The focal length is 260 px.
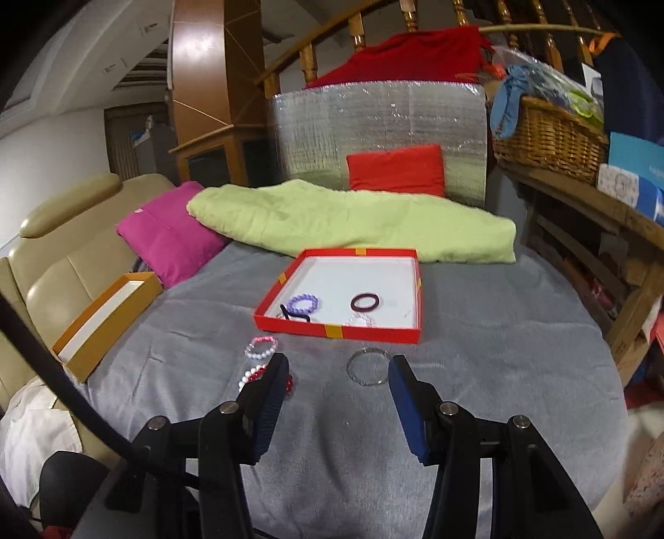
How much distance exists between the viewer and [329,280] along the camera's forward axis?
0.517 metres

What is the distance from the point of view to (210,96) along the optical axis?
792mm

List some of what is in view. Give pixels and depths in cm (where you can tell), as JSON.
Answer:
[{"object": "silver bangle", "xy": [367, 367]}, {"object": "grey blanket", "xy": [477, 353], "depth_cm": 32.2}, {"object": "red tray", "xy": [338, 331], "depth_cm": 36.9}]

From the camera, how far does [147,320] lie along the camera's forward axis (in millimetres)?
480

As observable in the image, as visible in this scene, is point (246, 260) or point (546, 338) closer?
point (546, 338)

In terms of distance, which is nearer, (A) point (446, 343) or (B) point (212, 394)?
(B) point (212, 394)

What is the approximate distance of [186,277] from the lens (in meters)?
0.611

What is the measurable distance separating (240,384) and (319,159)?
1068mm

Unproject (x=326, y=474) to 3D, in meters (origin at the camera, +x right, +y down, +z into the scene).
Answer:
(-0.010, 0.189, 0.214)

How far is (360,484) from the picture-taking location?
0.664 ft

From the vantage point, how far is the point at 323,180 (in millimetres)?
1140

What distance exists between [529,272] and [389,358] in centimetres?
43.1

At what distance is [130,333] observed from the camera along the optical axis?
1.458 feet

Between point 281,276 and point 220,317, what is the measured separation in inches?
5.81

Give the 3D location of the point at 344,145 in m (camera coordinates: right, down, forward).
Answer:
(0.035, -0.656, 1.005)

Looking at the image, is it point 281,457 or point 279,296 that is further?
point 279,296

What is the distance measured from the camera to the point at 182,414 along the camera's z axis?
279 mm

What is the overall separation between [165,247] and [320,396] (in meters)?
0.616
